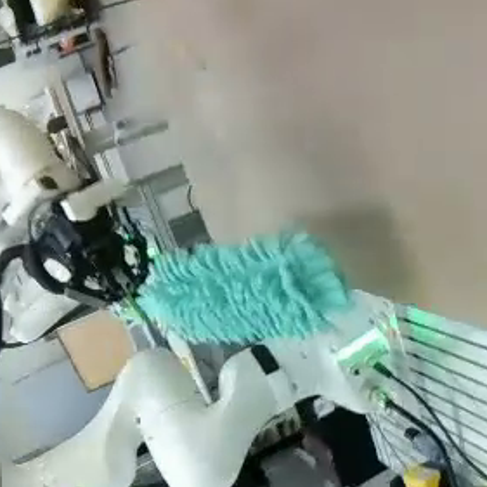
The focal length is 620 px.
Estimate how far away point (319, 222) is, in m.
0.660
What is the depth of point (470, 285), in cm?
46.4
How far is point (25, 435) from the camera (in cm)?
604.2
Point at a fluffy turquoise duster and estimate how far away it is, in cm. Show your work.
Position in the image: (269, 286)
Opposite edges: (237, 247), (250, 342)
Apparent size = √((250 − 237)² + (342 − 247)²) = 96 px
True size ≈ 9.1 cm
Distance from the camera = focal length × true size / apparent size = 620 × 9.1 / 96 = 58.8 cm
